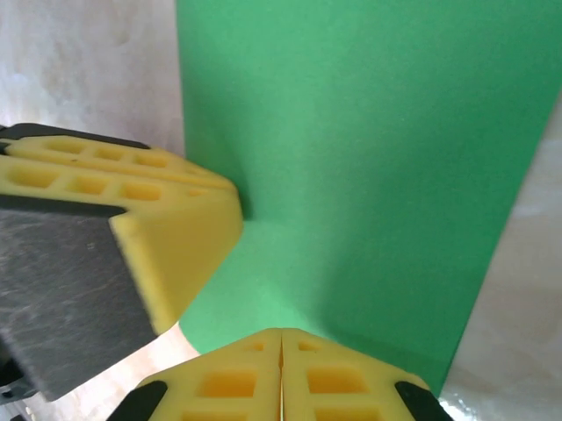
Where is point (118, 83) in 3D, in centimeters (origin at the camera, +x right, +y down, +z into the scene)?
(-6.5, -5.2, 13.7)

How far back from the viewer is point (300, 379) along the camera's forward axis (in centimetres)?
6.5

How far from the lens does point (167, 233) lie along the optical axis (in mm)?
79

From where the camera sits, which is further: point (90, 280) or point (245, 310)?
point (245, 310)

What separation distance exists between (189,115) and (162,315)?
6.8 centimetres

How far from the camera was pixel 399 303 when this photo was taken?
0.286 feet

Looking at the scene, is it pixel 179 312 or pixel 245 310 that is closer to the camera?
pixel 179 312

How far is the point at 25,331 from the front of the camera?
70mm

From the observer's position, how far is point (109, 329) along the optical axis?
0.254ft

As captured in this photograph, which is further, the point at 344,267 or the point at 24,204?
the point at 344,267

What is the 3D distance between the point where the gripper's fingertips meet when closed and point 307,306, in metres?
0.016

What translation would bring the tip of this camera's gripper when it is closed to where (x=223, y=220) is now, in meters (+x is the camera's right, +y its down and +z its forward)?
(-0.017, -0.034, 0.005)

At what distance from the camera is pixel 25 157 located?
0.282 feet

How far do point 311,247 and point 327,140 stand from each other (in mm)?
31

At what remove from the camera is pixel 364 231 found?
0.088 metres

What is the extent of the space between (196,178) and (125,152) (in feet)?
0.078

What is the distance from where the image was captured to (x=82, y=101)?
157 mm

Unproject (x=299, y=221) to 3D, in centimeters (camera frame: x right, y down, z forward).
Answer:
(0.5, 0.2, 10.0)

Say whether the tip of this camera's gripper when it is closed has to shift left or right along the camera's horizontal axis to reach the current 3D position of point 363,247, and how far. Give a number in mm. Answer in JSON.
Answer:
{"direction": "right", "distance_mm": 21}

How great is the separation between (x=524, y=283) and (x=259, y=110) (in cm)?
7.7

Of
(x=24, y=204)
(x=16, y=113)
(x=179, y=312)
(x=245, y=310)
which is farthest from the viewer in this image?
(x=16, y=113)

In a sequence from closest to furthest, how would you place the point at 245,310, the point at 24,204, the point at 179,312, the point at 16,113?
the point at 24,204 < the point at 179,312 < the point at 245,310 < the point at 16,113

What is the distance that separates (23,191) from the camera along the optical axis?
70mm

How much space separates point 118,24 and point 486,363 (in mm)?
159

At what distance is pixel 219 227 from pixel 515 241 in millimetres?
70

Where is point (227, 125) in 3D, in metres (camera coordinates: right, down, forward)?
(-0.017, -0.028, 0.108)

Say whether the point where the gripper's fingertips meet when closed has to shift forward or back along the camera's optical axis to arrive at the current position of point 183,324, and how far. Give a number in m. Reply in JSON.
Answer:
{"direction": "forward", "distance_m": 0.055}
